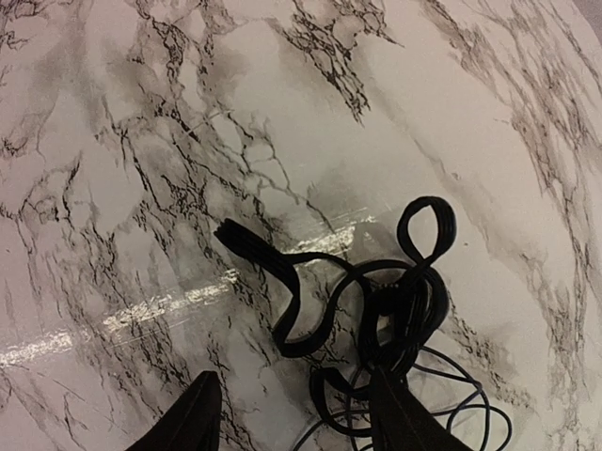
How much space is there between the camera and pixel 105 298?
12.2 cm

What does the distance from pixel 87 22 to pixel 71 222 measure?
11.8 centimetres

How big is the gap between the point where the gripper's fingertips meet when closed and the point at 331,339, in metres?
0.040

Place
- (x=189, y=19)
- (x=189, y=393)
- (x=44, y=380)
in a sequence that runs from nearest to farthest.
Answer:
(x=189, y=393) → (x=44, y=380) → (x=189, y=19)

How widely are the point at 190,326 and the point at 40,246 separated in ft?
0.271

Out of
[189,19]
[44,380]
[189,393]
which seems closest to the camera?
[189,393]

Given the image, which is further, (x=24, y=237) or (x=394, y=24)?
(x=394, y=24)

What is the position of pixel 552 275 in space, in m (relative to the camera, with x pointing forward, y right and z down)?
(0.147, 0.153, 0.031)

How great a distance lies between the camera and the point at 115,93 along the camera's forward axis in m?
0.133

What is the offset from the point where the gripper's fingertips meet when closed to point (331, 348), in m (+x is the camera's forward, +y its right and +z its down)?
(0.036, 0.015, 0.001)

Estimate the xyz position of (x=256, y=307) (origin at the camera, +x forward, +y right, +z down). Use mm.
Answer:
(129, -15, 34)

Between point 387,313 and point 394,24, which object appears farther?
point 394,24

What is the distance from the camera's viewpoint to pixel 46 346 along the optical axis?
115 mm

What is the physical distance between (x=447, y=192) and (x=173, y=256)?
128 mm

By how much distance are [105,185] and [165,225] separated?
3.5cm

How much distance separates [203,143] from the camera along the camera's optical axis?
135mm

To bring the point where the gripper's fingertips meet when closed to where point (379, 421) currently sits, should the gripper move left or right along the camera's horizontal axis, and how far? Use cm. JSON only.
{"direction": "right", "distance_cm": 2.5}

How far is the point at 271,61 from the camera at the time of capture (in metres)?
0.143

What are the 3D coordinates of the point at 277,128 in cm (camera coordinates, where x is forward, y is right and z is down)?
(13.9, -0.7, -4.2)

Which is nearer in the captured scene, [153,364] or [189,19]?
[153,364]

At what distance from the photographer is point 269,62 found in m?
0.143

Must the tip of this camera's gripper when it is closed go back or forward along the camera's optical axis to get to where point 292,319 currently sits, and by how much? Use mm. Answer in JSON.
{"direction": "forward", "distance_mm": 36}

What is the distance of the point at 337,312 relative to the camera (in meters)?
0.132

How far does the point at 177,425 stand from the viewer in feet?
0.203

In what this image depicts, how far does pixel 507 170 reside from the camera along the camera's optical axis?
15.1 centimetres

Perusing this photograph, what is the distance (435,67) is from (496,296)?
0.127m

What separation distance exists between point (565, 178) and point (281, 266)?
0.188m
